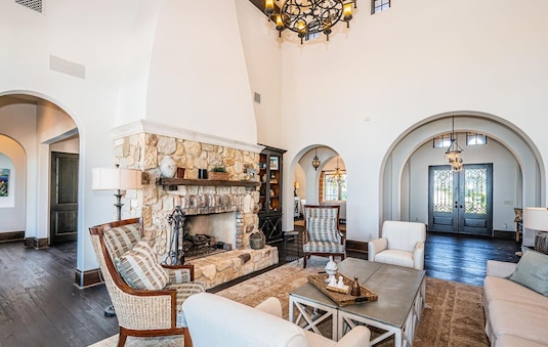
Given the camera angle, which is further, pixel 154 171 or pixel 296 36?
pixel 296 36

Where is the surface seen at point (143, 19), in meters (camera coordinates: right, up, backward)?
(-1.99, 2.33, -4.26)

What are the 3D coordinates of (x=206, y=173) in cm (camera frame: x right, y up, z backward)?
(-111, -1, -446)

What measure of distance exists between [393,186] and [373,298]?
5.73 meters

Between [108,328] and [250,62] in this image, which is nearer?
[108,328]

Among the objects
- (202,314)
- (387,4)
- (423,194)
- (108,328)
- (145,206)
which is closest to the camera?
(202,314)

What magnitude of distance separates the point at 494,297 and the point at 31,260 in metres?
7.20

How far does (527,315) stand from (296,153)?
18.1 feet

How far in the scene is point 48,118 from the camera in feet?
20.1

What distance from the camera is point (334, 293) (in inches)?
92.6

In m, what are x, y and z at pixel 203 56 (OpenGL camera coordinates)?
(-1.17, 1.93, -4.60)

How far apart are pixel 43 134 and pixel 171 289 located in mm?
6119

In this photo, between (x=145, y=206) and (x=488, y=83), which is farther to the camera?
(x=488, y=83)

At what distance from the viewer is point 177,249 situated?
3.78 m

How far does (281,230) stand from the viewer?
7.18m

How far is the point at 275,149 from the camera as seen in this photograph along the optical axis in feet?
22.7

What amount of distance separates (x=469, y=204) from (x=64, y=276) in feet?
34.5

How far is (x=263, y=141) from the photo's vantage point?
6.75 m

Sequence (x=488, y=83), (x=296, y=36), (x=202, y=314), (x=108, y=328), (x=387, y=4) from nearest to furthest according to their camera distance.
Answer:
(x=202, y=314) < (x=108, y=328) < (x=488, y=83) < (x=387, y=4) < (x=296, y=36)

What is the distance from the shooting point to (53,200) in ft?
21.8

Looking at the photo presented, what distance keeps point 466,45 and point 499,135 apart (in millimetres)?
2429

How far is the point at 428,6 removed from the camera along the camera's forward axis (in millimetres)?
5437

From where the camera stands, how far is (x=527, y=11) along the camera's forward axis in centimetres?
458
